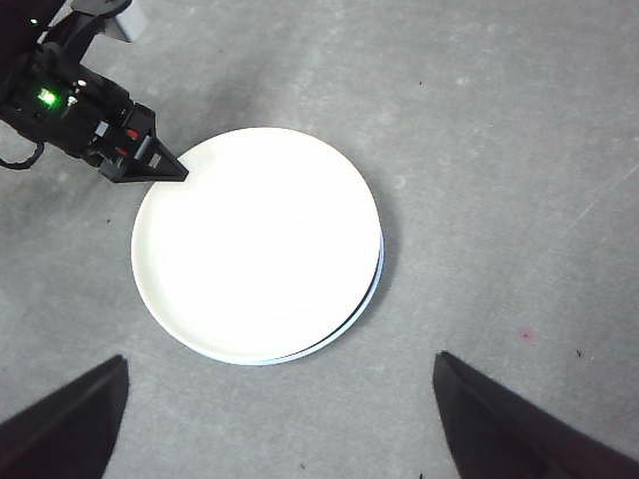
State whether the white plate at (255, 252) appears left or right of the gripper.
a) left
b) right
-> a) left
What's the forward offset of the white plate at (255, 252) from the fingertips along the tool axis?
a) 21.8 cm
b) 31.4 cm
-> b) 31.4 cm
